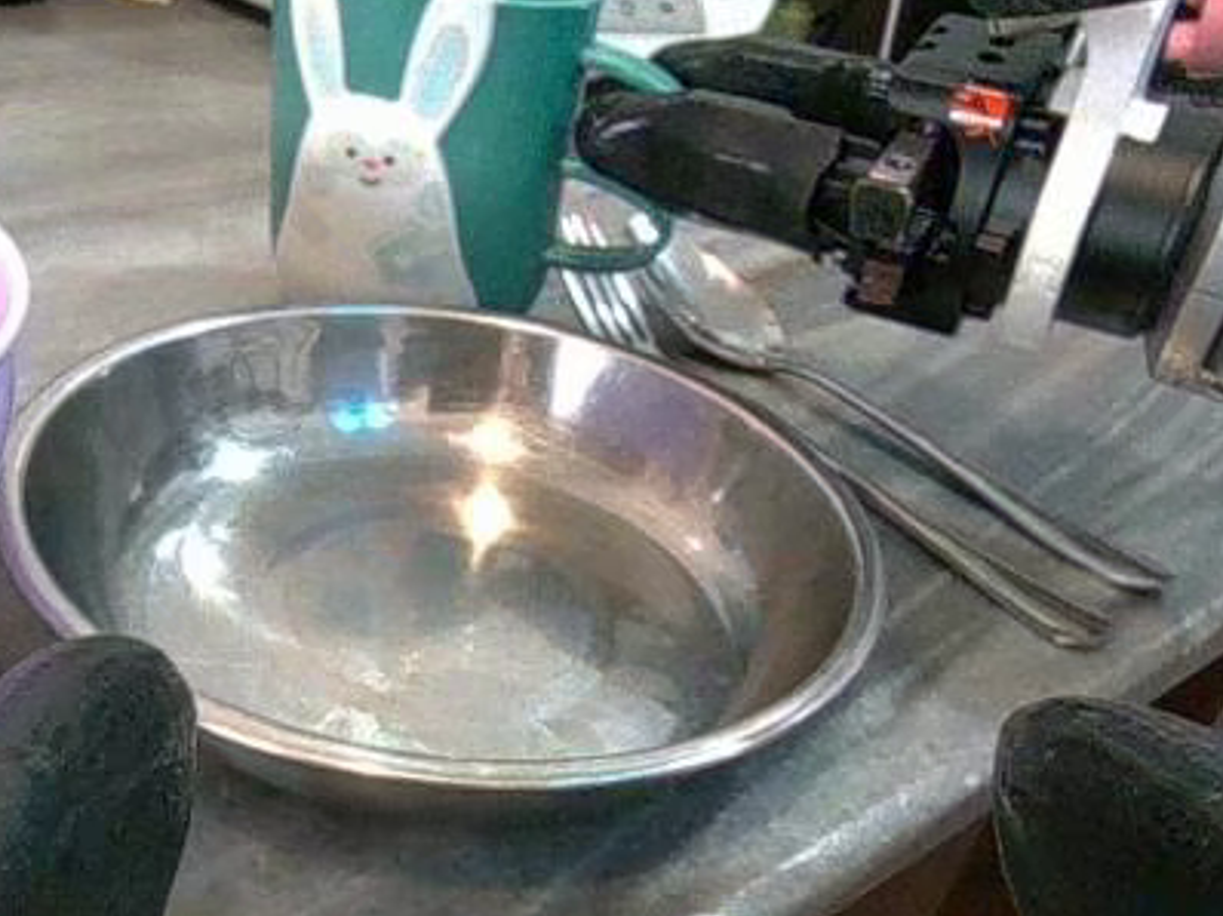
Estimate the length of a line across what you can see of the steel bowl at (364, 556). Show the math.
Real span ≈ 15.3 cm
Edges: (7, 556), (877, 556)
Span in the image = 877 − 7 = 870 px
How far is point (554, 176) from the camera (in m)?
0.305
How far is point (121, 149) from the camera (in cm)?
43.7
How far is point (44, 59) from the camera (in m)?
0.512
